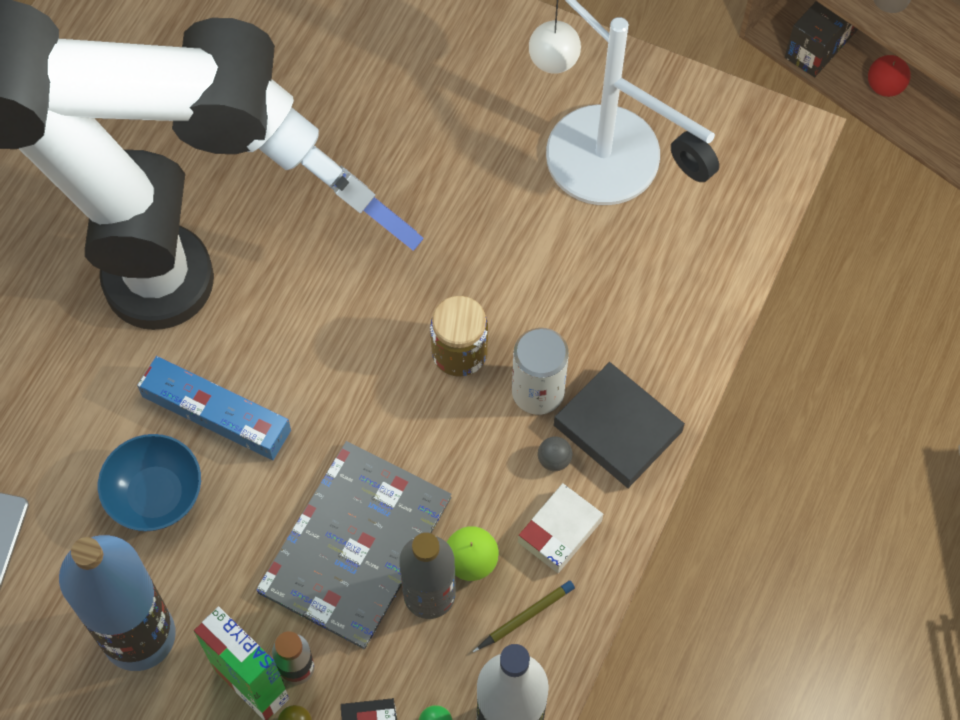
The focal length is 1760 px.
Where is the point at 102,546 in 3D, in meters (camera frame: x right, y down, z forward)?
(-0.393, 0.194, 1.835)

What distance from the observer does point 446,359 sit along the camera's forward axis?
2.181 m

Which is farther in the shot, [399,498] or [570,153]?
[570,153]

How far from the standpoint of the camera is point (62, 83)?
1.859m

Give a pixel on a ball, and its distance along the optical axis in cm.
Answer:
(554, 453), 213.7 cm

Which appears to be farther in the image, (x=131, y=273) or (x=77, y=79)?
(x=131, y=273)

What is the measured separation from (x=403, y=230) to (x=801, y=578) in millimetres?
1013

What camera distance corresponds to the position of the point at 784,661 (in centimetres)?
271.8

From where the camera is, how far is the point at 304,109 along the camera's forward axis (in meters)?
2.390

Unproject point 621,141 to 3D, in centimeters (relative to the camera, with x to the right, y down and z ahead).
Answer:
(18.9, -29.2, 235.4)

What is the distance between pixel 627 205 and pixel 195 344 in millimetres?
593

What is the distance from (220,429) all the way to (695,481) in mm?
954

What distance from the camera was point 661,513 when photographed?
2150 mm

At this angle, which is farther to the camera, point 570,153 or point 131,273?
point 570,153

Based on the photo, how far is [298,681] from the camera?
6.715ft

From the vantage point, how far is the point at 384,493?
7.040ft

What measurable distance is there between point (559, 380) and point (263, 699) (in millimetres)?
515

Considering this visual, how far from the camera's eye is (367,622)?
2078 millimetres
